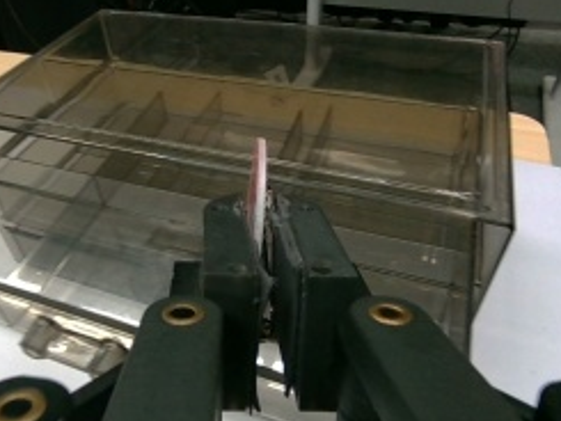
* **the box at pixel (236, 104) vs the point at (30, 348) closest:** point at (30, 348)
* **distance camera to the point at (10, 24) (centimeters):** 139.6
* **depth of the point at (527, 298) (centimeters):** 27.1
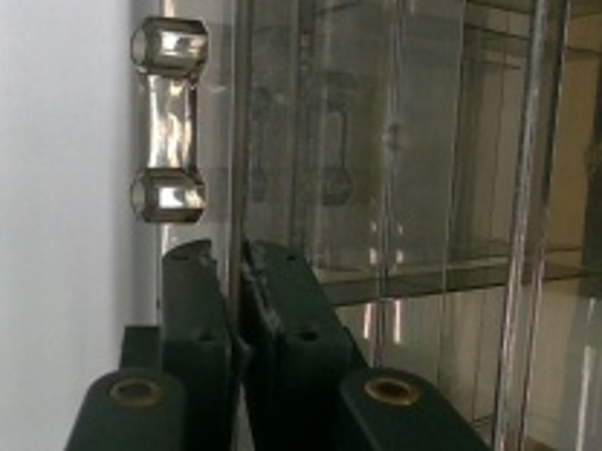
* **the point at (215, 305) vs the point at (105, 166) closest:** point at (215, 305)
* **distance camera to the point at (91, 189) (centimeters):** 18.2
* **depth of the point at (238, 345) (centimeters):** 8.8
